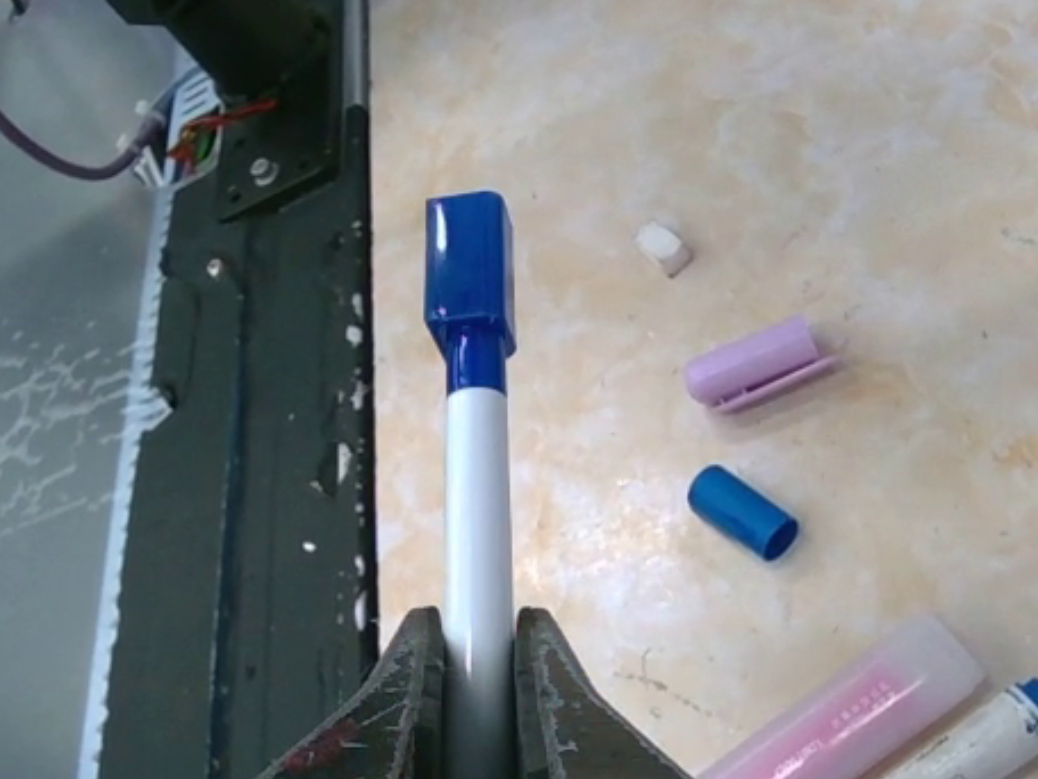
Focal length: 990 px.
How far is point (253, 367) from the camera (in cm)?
42.7
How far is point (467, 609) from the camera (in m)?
0.13
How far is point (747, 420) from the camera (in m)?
0.31
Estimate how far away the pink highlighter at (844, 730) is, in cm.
22.8
